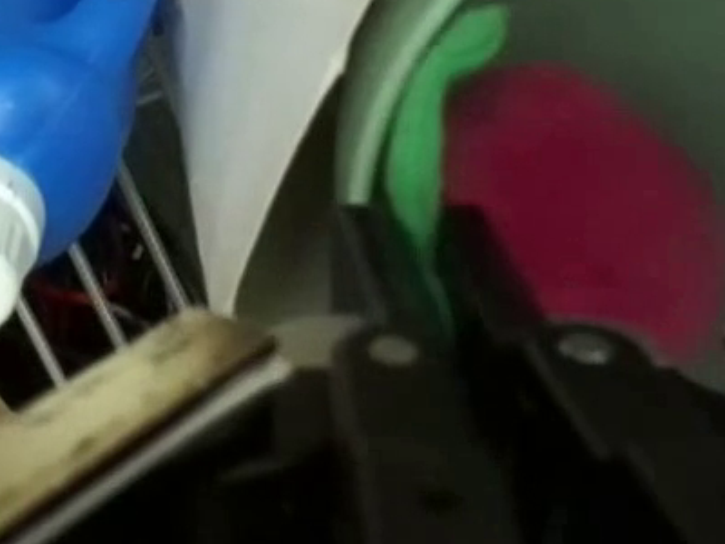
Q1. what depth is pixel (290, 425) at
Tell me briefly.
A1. The estimated depth of pixel (290, 425) from the camera is 12.6 centimeters.

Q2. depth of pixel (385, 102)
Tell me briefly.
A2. From the viewpoint of this photo, pixel (385, 102) is 16.6 centimeters away.

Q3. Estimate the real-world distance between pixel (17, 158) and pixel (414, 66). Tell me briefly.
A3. The vector from pixel (17, 158) to pixel (414, 66) has a length of 8.2 centimeters.

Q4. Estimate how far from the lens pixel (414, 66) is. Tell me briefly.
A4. Pixel (414, 66) appears at a camera distance of 16.5 centimeters.

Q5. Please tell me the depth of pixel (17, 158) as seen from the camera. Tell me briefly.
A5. Pixel (17, 158) is at a depth of 21.6 centimeters.

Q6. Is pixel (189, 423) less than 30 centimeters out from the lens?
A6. Yes

